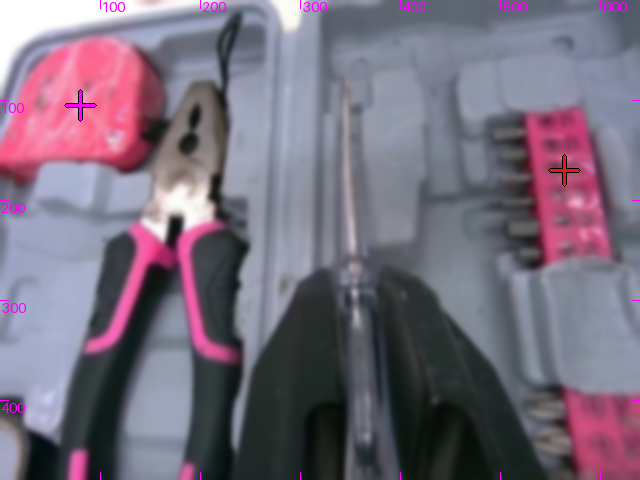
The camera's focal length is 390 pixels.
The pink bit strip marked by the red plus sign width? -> around 1.7 centimetres
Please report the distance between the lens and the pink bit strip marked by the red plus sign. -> around 10.6 centimetres
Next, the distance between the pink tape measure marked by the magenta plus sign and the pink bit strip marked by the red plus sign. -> around 16.7 centimetres
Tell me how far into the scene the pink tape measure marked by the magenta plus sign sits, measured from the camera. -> around 14.8 centimetres
